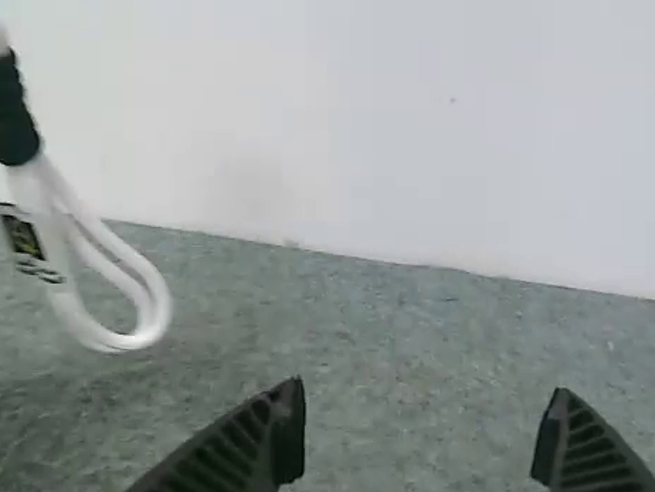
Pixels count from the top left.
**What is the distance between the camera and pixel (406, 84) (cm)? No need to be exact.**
Approx. 41 cm

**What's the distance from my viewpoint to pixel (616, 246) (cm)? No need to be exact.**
Approx. 45 cm

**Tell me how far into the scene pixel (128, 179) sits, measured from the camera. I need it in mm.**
Approx. 464 mm

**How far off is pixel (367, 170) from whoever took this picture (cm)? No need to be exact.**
Approx. 44 cm

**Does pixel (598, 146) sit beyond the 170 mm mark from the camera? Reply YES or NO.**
YES

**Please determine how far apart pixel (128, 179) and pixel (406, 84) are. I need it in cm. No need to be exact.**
Approx. 21 cm

